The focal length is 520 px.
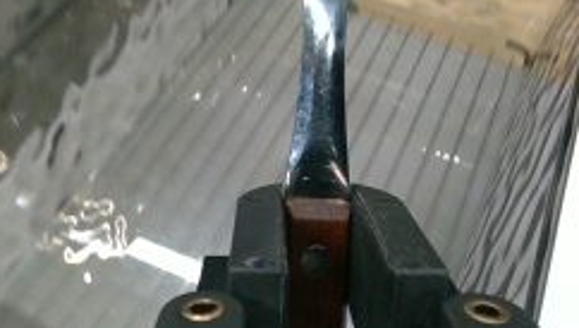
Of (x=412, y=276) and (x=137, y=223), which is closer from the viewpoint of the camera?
(x=412, y=276)

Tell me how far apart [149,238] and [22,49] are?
89 mm

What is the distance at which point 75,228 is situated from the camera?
0.654 ft

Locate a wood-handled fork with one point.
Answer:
(319, 118)

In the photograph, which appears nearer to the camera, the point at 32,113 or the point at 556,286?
the point at 556,286

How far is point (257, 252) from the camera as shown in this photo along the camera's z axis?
76 mm

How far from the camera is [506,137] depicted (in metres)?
0.236

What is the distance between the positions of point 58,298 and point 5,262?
2.7cm

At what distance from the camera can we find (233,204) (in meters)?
0.208

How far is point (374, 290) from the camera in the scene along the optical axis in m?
0.078

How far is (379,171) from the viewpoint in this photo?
0.221 metres

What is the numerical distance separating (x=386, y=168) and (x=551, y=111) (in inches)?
2.70

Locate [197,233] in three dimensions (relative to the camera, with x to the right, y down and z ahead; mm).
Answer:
(-36, 27, 200)

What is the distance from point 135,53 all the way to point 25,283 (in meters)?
0.108

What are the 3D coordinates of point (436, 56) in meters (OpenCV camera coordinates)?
(0.071, -0.052, 0.260)

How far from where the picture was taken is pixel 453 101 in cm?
24.4

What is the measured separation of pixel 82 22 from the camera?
0.722 feet

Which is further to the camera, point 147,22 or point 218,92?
point 218,92
